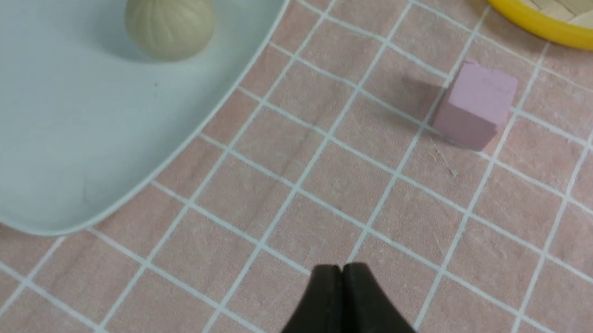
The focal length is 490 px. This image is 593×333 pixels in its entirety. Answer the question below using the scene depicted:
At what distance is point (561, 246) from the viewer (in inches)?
11.33

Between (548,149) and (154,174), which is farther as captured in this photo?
(548,149)

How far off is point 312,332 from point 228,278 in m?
0.201

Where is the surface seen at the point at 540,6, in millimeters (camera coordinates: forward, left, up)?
(342, -170, 112)

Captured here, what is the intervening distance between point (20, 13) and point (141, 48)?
9.4cm

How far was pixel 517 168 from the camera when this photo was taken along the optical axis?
306 millimetres

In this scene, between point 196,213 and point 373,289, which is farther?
point 196,213

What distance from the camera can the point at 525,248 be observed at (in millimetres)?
287

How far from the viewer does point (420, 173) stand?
303 mm

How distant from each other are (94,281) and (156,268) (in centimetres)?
3.3

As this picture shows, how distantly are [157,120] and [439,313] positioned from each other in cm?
20.1

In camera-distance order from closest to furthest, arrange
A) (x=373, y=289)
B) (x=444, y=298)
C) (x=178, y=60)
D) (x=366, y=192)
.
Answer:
1. (x=373, y=289)
2. (x=444, y=298)
3. (x=366, y=192)
4. (x=178, y=60)

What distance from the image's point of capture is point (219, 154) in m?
0.305

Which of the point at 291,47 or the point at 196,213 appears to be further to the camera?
the point at 291,47

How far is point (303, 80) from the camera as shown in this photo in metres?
0.326

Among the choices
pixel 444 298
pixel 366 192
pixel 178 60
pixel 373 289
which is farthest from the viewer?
pixel 178 60

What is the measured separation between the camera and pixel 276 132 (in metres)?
0.312

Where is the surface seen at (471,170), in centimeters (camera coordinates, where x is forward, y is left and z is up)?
(30.5, -10.9, -0.2)

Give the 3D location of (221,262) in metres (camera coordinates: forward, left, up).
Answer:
(0.281, 0.042, -0.055)

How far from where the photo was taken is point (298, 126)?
0.313 meters

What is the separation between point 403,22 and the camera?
34.5 centimetres

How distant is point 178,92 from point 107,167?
0.062 metres

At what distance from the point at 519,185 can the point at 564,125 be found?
5.6cm
